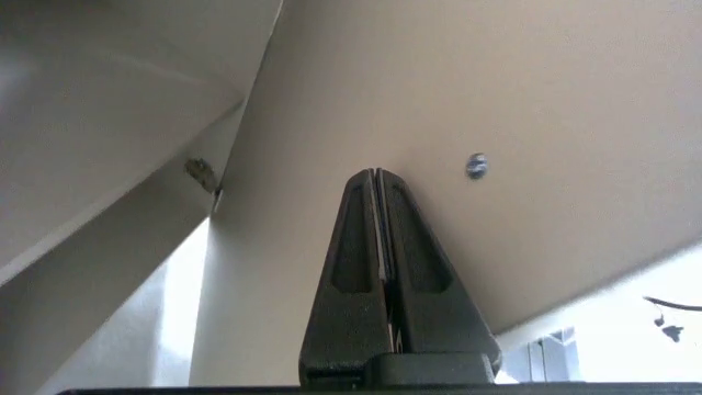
* **camera-to-surface at (x=34, y=306) distance:** 40.6 cm
* **Distance (the surface at (x=34, y=306), the surface at (x=70, y=55)):** 28.8 cm
* **deeper of the surface at (x=210, y=149) and the surface at (x=19, y=327):** the surface at (x=210, y=149)
* **camera depth of the surface at (x=70, y=55):** 33.2 cm
